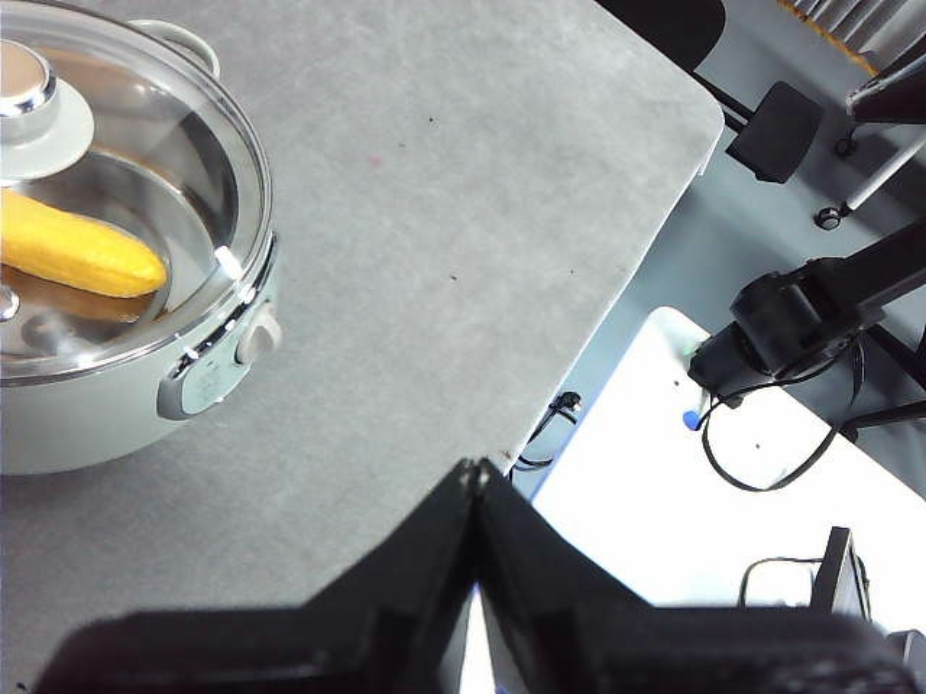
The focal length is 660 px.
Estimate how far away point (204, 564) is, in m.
0.40
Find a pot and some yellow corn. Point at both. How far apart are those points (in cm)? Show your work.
Pot: pixel (130, 391), depth ≈ 32.4 cm
Yellow corn: pixel (80, 250), depth ≈ 34.5 cm
Gap in the image plane ≈ 8.1 cm
Depth gap = 34.5 − 32.4 = 2.1 cm
Straight-line distance = √(gap in the image plane² + depth gap²) = √(8.1² + 2.1²) = 8.4 cm
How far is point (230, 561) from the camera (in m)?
0.41
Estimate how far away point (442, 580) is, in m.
0.09
